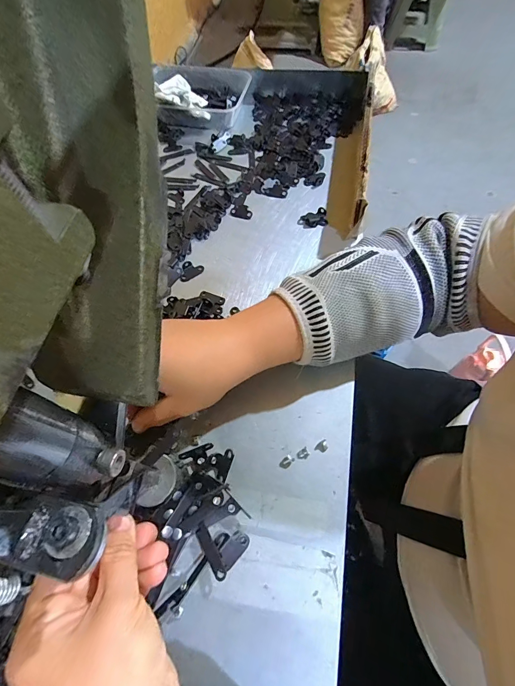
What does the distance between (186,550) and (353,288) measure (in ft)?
0.788

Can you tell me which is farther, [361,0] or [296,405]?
[361,0]

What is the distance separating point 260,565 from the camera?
0.255m

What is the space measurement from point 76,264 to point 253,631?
0.872ft

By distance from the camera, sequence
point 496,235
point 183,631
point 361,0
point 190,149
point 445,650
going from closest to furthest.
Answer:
point 183,631 → point 496,235 → point 445,650 → point 190,149 → point 361,0

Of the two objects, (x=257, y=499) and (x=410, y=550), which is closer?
(x=257, y=499)

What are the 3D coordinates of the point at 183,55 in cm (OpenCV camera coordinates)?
(-48.6, -190.7, 216.0)

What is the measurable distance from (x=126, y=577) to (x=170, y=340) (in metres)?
0.145

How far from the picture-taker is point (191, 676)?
231mm

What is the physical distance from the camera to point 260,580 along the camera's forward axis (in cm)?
25.1

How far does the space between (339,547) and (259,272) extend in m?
0.264

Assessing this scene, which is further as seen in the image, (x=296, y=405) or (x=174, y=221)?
(x=174, y=221)

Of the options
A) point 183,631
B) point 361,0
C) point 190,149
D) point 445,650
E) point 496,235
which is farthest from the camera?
point 361,0

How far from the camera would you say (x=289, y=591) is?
248 millimetres

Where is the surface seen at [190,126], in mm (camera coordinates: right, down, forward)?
(-103, -334, 506)

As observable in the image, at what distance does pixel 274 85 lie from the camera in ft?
1.718

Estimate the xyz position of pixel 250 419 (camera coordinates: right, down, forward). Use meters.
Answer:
(-0.007, 0.066, 0.301)

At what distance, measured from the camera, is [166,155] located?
19.01 inches

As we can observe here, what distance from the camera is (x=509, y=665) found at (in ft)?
0.756

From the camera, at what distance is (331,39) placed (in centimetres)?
205.7

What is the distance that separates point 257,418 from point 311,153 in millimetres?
371

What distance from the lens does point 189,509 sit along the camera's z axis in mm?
265

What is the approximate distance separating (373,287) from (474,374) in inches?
33.53
